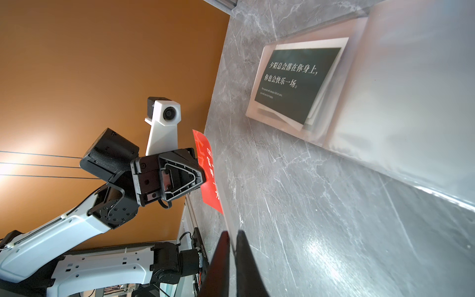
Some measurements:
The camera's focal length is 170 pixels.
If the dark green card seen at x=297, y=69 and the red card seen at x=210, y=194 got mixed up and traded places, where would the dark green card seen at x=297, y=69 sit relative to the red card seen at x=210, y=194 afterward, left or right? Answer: left
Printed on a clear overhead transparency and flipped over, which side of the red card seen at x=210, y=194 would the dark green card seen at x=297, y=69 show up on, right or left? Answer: left
